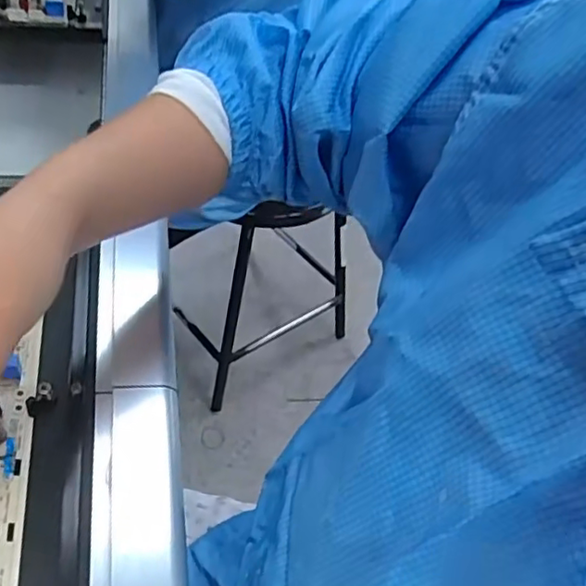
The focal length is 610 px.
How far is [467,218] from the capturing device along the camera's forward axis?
26.9 cm

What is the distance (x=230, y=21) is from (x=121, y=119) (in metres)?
0.087

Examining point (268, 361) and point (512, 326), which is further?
point (268, 361)

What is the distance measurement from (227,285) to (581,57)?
1.113 metres

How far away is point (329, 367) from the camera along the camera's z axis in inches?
52.32

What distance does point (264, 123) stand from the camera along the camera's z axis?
0.350 meters

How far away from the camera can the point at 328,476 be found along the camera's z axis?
262mm

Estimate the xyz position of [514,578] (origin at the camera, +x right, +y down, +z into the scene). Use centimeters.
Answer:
(6.7, 8.9, 19.3)

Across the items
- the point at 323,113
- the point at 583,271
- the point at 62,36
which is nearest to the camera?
the point at 583,271

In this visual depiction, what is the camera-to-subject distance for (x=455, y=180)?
0.273 metres

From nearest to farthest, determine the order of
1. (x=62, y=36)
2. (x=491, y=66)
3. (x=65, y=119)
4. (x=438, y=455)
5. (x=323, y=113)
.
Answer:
(x=438, y=455), (x=491, y=66), (x=323, y=113), (x=62, y=36), (x=65, y=119)

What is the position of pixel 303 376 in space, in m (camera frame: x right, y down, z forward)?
(0.015, 0.182, 1.308)

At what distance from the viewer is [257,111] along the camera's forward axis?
34.9 cm

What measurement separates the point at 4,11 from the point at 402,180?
19.44 inches

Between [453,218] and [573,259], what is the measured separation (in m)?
0.080

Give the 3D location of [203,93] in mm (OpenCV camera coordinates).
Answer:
(-50, -104, 333)

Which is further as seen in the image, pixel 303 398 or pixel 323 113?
pixel 303 398

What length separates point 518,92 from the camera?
0.251 meters

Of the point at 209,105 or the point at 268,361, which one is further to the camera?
the point at 268,361

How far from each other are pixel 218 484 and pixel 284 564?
2.781 feet

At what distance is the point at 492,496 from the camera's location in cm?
20.0

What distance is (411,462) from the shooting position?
228 millimetres

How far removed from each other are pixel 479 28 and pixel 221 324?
1.097 metres
